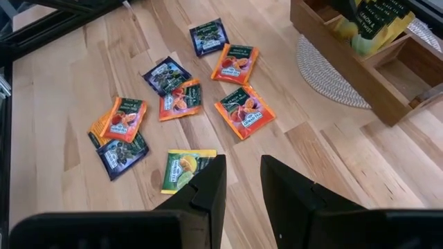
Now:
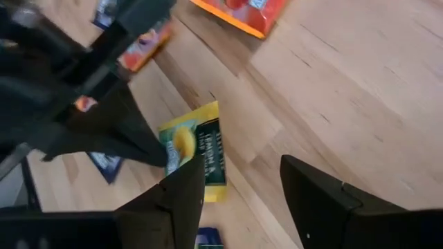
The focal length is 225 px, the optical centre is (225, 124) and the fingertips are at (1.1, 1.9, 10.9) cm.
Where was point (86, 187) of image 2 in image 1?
[82, 177]
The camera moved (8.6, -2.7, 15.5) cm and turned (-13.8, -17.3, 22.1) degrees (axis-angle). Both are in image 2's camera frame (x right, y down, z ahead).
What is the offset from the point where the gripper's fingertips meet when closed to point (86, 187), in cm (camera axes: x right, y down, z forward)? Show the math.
In image 1: (82, 177)
Lens distortion: small
Without the rotation = (82, 177) rotated by (13.8, 17.3, -22.1) degrees = (182, 150)
Parallax in x = 182 - 86 = 96 px
Pixels from centre = 182 - 225 = -43 px
Depth = (focal length × move right - pixels from centre × move ahead) / parallax = (225 × 8.6 - (-43) × 15.5) / 96 = (1935 - (-666.5)) / 96 = 2601.5 / 96 = 27.1 cm
Right of the camera ≈ -17.0 cm
Down from the camera ≈ 7.7 cm
Offset = (right, down, depth) - fingertips = (-17.0, 7.7, 27.1) - (1.1, 1.9, 10.9) = (-18.1, 5.8, 16.2) cm
Would the fingertips close on that exact spot? no
